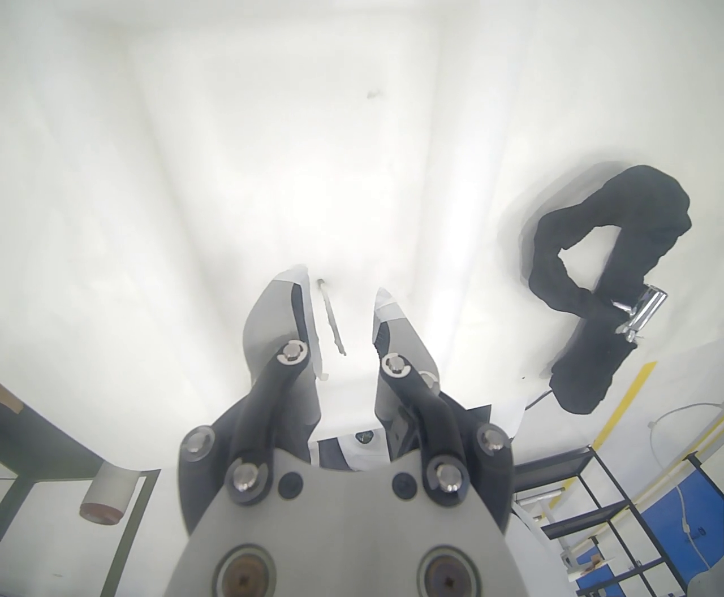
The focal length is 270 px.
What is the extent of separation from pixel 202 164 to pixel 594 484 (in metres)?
3.505

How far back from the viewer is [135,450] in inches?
10.72

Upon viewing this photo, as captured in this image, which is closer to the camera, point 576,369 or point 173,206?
point 173,206

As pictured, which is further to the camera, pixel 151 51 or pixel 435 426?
pixel 151 51

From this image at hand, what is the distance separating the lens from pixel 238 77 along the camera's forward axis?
0.345 feet

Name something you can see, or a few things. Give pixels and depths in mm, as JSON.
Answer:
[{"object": "thin metal key", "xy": [330, 318], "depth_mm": 173}]

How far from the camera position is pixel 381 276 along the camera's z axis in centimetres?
17.0

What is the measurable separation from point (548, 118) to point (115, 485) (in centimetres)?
79.4

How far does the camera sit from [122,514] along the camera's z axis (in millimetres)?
474

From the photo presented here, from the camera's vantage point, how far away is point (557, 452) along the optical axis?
6.084 ft

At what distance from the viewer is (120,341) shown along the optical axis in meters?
0.187

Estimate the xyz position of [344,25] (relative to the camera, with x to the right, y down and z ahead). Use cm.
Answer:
(-0.3, -10.7, 10.0)

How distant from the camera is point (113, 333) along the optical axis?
7.19 inches

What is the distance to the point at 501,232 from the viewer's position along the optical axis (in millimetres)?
174

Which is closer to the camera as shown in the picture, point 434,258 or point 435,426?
point 435,426

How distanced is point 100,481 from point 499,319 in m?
0.729

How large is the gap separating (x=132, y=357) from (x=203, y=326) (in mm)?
80

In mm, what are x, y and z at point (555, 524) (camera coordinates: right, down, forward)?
(1282, 1428, 1562)
